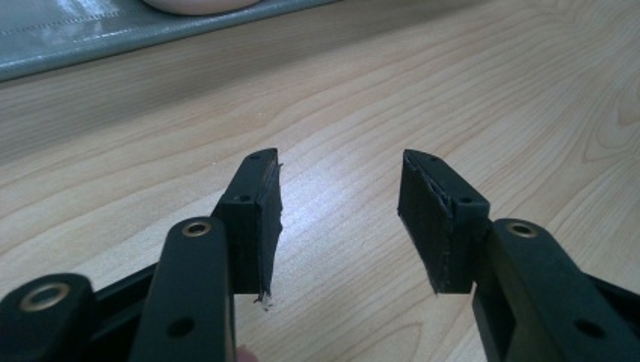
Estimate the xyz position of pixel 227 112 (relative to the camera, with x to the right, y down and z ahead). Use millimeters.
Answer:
(-49, -37, 174)

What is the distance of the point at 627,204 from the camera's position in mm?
213

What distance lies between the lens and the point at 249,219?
0.259ft

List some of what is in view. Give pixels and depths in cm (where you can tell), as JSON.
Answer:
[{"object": "grey shelf rack", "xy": [113, 36], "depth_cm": 17.4}, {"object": "pink shoe", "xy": [201, 5]}]

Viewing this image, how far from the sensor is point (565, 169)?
216mm

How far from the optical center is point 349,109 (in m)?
0.196

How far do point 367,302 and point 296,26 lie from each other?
182 mm

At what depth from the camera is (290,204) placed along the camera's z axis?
0.511ft

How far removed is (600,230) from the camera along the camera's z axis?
19.6cm

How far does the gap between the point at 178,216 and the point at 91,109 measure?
2.81 inches

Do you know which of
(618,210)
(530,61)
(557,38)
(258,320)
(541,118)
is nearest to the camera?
(258,320)

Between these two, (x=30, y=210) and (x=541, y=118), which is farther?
(x=541, y=118)

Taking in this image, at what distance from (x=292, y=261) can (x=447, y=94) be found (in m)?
0.162

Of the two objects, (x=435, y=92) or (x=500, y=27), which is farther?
(x=500, y=27)

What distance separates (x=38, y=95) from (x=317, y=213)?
14.2 centimetres

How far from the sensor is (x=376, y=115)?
0.199 m

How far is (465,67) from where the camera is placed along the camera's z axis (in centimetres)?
24.8

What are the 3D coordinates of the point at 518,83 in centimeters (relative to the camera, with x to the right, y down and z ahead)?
(15.4, -7.6, 25.3)
